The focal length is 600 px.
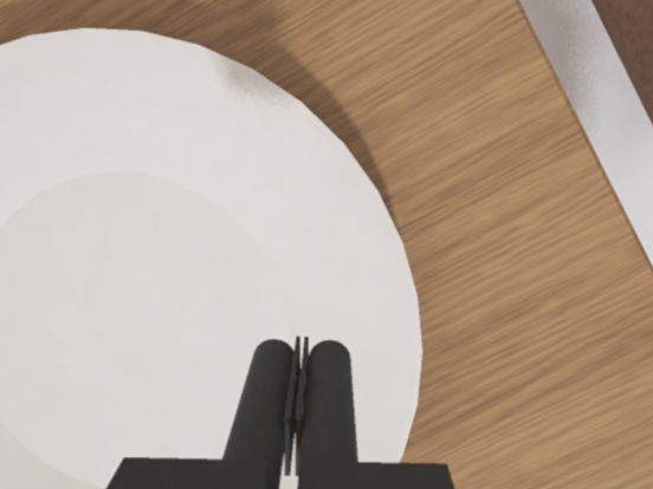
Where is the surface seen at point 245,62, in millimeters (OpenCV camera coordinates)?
(-28, -63, 206)

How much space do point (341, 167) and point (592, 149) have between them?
0.285 ft

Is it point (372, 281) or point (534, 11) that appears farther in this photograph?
point (534, 11)

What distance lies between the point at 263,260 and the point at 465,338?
0.078 meters

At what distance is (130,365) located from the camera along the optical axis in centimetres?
22.0

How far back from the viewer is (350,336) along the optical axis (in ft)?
0.672

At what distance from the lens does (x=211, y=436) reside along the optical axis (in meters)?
0.222

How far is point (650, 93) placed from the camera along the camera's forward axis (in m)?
0.863

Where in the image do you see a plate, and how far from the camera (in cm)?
(147,262), 21.4 cm

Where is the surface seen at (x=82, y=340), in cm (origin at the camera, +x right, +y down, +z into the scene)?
(-9.1, 3.6, 22.0)

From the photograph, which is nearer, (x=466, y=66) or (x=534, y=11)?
(x=466, y=66)

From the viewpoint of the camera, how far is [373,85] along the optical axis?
0.205 m

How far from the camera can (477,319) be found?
213 mm

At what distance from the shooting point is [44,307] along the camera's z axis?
219 mm

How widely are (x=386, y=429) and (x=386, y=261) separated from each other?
0.058 meters

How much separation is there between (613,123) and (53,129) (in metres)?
0.891

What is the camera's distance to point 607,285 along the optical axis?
20.9cm
